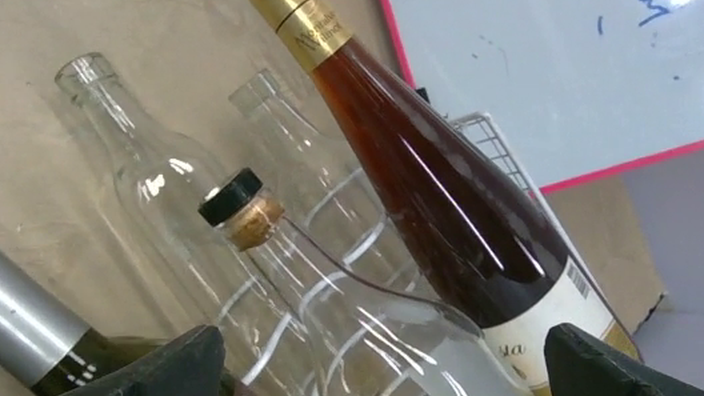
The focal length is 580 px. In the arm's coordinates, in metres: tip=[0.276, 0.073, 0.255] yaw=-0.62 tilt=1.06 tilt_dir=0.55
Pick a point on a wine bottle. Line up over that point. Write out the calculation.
Wine bottle: at (498, 264)
Going straight down, the gripper lands at: (151, 309)
Error right in the image: about 0.130 m
Error up in the image: about 0.025 m
Image right, in the arm's axes = (cos(yaw), sin(yaw)) = (cos(-0.62), sin(-0.62)) = (0.814, -0.581)
Image up, in the arm's axes = (-sin(yaw), cos(yaw)) = (0.581, 0.814)
Move = error right * image right + error up * image up = 0.130 * (0.814, -0.581) + 0.025 * (0.581, 0.814) = (0.120, -0.055) m
New position = tip + move = (0.276, 0.073) + (0.120, -0.055) = (0.396, 0.018) m
Distance to move = sqrt(0.120^2 + (-0.055)^2) = 0.132 m
Already lined up (within 0.02 m)? 0.132 >= 0.02, so no
